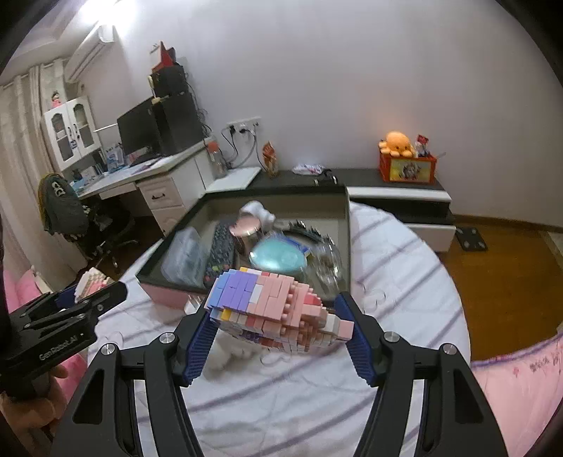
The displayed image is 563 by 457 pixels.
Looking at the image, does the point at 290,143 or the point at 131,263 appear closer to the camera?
the point at 290,143

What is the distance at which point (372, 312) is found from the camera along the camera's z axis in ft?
0.72

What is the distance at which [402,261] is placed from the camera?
0.26 meters

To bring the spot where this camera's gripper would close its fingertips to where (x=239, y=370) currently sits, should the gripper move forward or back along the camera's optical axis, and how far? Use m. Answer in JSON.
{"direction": "forward", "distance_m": 0.067}

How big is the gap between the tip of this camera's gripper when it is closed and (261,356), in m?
0.12

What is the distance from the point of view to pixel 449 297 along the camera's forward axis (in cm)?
20.2

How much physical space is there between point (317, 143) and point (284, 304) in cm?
135.9

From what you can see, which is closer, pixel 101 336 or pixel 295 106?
pixel 101 336

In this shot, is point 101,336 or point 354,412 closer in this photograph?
point 354,412

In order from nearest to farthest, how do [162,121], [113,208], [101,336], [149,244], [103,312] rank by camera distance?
1. [103,312]
2. [101,336]
3. [162,121]
4. [113,208]
5. [149,244]

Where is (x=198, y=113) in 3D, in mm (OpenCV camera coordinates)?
(-555, -894, 1262)

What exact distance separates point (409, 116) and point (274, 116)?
84.6cm

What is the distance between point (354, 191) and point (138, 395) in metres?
1.13

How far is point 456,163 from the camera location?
102.7 centimetres

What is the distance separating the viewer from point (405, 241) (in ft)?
0.95

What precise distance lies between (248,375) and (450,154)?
62.99 inches

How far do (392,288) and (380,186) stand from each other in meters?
0.98

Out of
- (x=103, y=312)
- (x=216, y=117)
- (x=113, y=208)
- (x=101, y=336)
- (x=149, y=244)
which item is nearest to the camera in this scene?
(x=103, y=312)

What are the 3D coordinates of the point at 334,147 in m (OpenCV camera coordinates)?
(0.360, -0.587, 1.240)

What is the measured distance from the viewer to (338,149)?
1.25m

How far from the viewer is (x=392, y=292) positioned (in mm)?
232

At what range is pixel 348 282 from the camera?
0.20 m

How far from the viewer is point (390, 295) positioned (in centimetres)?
23.0

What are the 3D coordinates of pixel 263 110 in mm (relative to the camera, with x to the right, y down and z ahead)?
(-90, -820, 1190)

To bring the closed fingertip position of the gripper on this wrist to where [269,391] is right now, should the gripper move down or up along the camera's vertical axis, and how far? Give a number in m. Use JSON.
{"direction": "down", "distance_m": 0.109}

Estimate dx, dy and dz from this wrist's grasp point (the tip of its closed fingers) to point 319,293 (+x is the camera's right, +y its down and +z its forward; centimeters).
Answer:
(4.9, 2.7, 12.5)

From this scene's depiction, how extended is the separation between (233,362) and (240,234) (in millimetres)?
164
